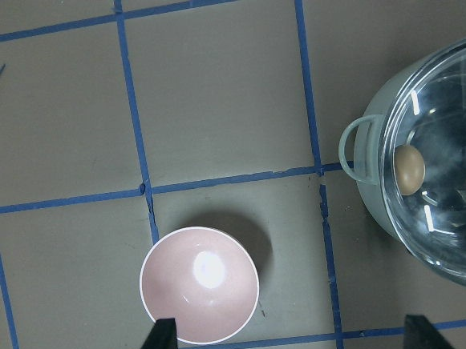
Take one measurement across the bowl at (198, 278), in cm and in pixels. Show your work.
Actual size ≈ 14.9 cm
Opposite edges: (151, 248), (248, 320)
Size in the image = √((248 - 151)² + (320 - 248)²) = 121 px
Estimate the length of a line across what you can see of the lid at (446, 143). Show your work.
Actual size ≈ 22.4 cm
Opposite edges: (446, 49), (446, 276)
Size in the image = 276 - 49 = 227 px
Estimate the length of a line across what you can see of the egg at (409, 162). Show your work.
Actual size ≈ 5.7 cm
Opposite edges: (409, 145), (409, 194)
Size in the image = 194 - 145 = 49 px
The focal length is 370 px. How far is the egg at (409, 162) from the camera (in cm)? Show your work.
Distance = focal length × actual size / size in the image = 370 × 5.7 / 49 = 43.0 cm
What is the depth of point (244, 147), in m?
0.508
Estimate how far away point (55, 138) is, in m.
0.523
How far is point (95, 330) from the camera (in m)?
0.549
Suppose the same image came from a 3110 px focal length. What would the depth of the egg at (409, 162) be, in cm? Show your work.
Distance = focal length × actual size / size in the image = 3110 × 5.7 / 49 = 361.8 cm
